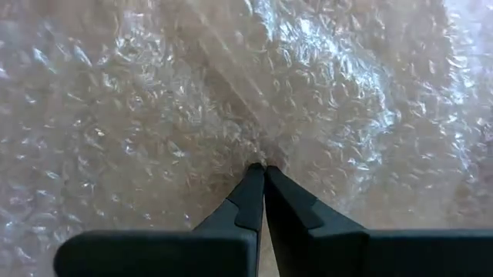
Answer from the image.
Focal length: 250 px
Robot, is the bubble wrap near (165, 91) under 3 cm from your finger tips? Return a boolean.
=> False
